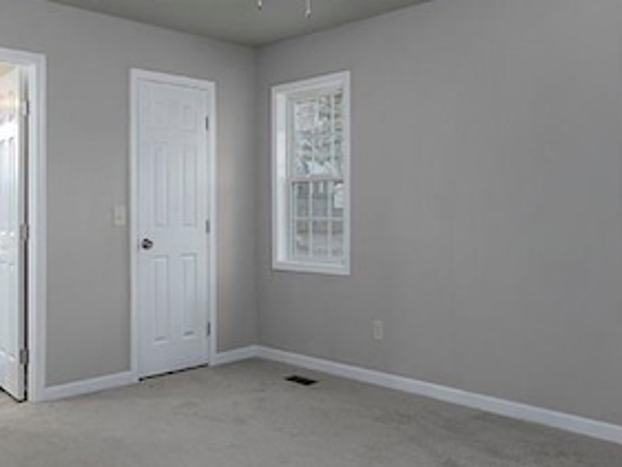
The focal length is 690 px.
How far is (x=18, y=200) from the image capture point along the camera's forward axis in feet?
15.5

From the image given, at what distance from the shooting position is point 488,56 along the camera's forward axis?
13.3ft

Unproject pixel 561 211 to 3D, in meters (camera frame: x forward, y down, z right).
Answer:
(3.73, -0.13, 1.41)

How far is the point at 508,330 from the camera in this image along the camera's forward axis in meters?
4.00

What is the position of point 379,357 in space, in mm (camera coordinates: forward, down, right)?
(4790, 862, 494)

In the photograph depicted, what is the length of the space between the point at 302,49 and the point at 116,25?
1.35 metres

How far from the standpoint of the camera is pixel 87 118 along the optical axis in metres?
4.79

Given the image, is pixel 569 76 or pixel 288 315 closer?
pixel 569 76

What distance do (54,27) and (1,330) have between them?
216 centimetres

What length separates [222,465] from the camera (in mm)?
3405

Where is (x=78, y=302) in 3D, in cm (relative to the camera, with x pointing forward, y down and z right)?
(479, 46, -155)

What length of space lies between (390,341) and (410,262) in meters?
0.58

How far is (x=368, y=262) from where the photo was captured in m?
4.84

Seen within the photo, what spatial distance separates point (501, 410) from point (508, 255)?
93 centimetres

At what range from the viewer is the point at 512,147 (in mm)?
3937

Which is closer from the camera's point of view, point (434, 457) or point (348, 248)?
point (434, 457)

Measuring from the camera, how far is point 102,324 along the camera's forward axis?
193 inches

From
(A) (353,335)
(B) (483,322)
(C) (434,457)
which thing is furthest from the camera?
(A) (353,335)

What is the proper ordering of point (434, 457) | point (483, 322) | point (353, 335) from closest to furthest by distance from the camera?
point (434, 457) → point (483, 322) → point (353, 335)

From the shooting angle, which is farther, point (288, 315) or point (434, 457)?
point (288, 315)

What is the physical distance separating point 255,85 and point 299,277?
1.65m

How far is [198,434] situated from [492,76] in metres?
2.67

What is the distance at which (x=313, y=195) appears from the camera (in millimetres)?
5365
